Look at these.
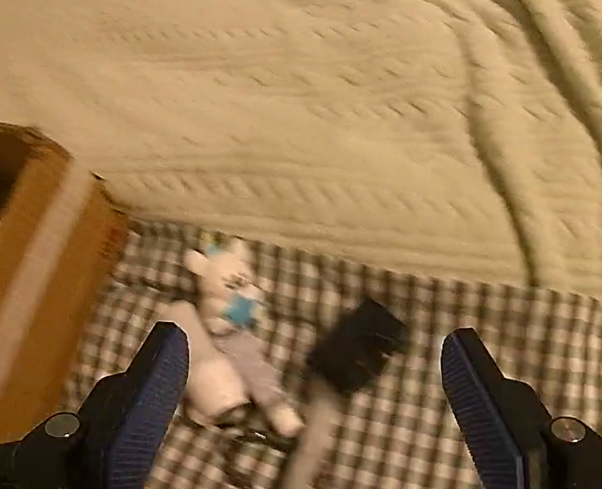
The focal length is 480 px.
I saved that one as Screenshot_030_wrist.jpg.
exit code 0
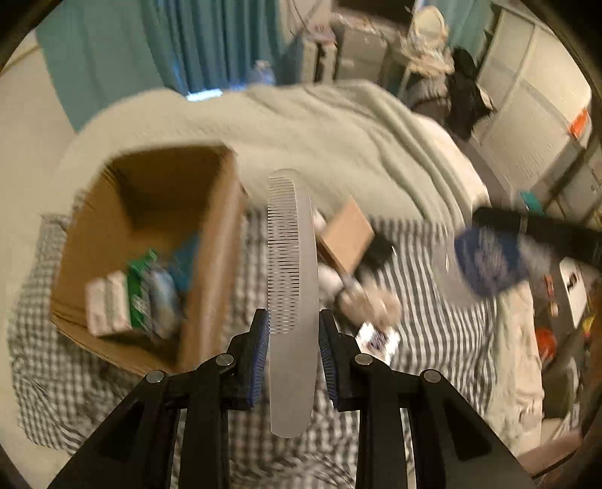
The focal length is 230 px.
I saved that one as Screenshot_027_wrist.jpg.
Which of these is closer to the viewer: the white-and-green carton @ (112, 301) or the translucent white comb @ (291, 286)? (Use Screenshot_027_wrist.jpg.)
The translucent white comb.
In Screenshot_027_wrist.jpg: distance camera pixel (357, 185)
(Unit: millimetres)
417 millimetres.
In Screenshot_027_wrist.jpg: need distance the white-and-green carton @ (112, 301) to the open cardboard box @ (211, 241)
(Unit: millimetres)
171 millimetres.
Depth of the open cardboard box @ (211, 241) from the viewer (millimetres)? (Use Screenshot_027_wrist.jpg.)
216 millimetres.
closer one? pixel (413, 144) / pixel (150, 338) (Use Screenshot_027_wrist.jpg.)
Pixel (150, 338).
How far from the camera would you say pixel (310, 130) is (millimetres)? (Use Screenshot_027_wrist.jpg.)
516 millimetres.
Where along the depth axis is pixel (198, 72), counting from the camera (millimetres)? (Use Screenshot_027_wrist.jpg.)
1562 millimetres.
